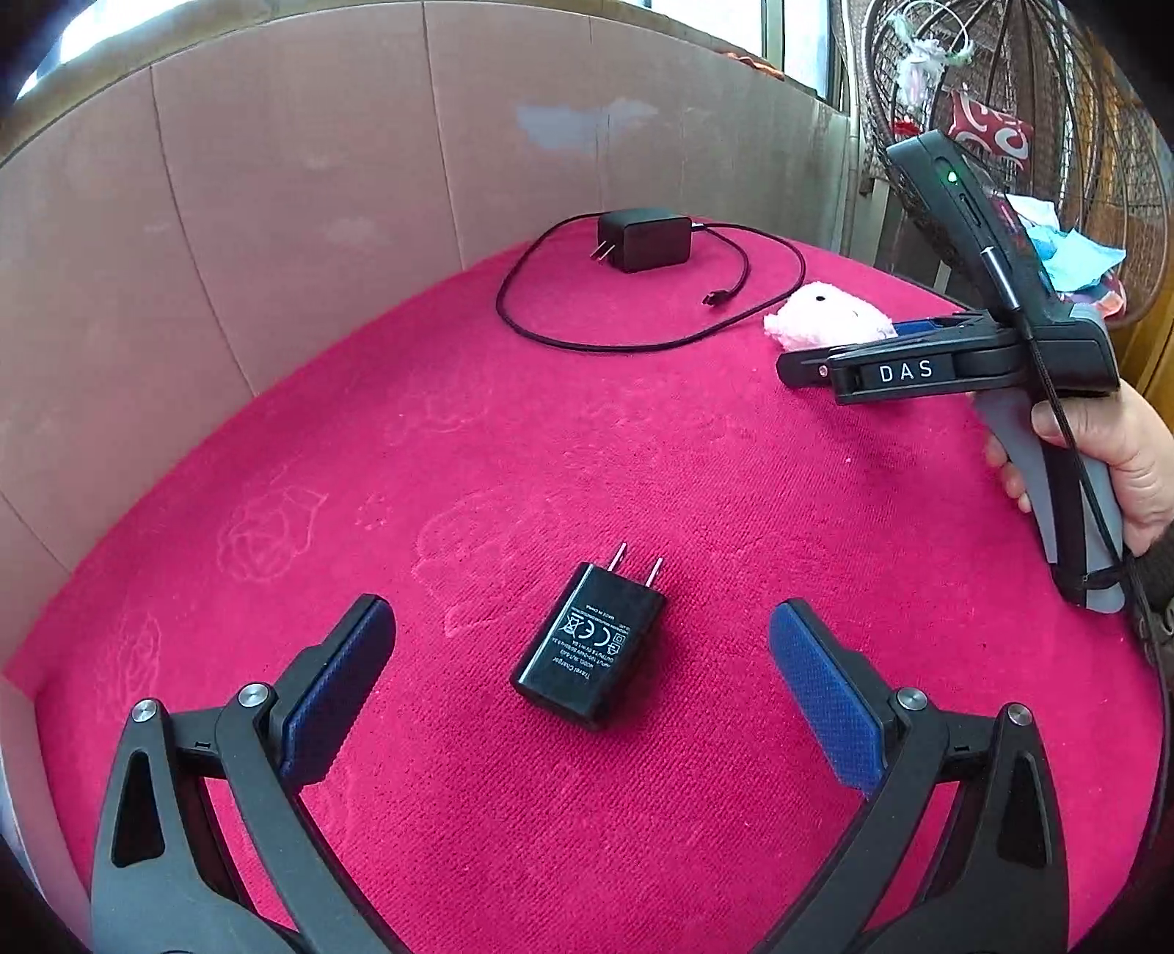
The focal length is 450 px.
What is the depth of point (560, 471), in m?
0.187
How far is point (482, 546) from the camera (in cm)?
16.4
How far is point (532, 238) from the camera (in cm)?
38.5
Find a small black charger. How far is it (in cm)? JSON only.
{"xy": [591, 646], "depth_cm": 11.6}
